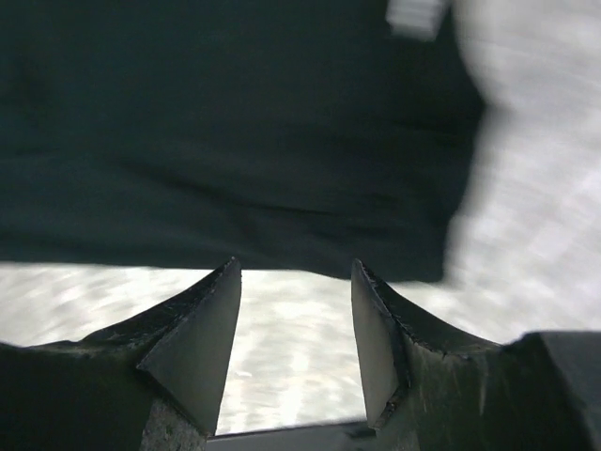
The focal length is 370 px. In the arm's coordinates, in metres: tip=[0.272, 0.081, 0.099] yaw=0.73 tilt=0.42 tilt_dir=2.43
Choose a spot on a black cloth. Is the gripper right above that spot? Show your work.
Black cloth: at (180, 133)
Going straight down, the gripper lands at: (309, 192)
Offset right in the picture ≈ -0.074 m
Offset up in the picture ≈ 0.036 m
Picture right, in the arm's axes = (cos(yaw), sin(yaw)) = (cos(0.73), sin(0.73)) = (0.745, 0.667)
Picture up, in the arm's axes = (-sin(yaw), cos(yaw)) = (-0.667, 0.745)
Move = offset right × picture right + offset up × picture up = -0.074 × (0.745, 0.667) + 0.036 × (-0.667, 0.745) = (-0.079, -0.023) m
New position = tip + move = (0.272, 0.081) + (-0.079, -0.023) = (0.193, 0.058) m
Distance to move = √((-0.079)² + (-0.023)²) = 0.082 m
Lined up (within 0.02 m)? 0.082 ≥ 0.02, so no
